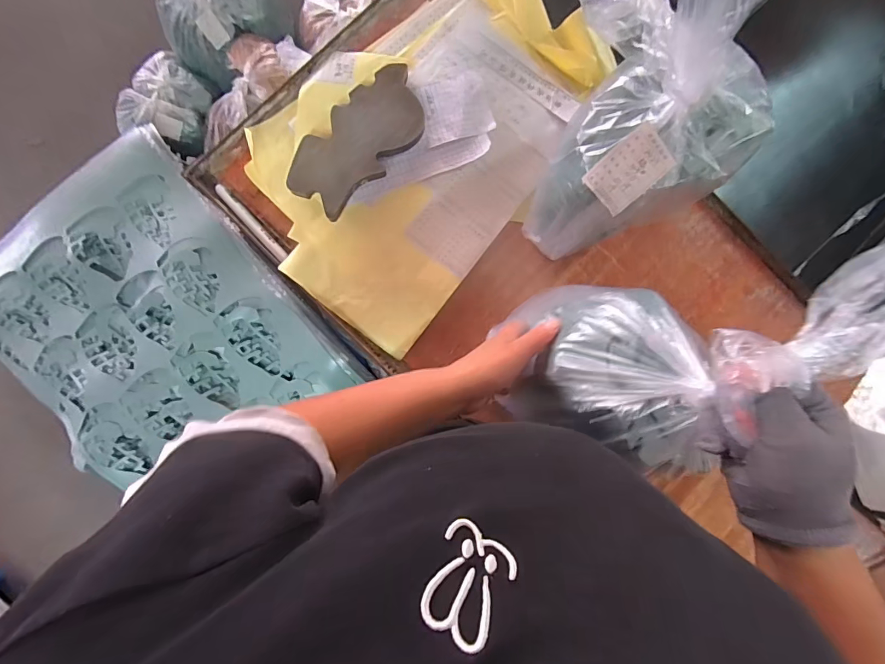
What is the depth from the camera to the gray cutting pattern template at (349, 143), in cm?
54.7
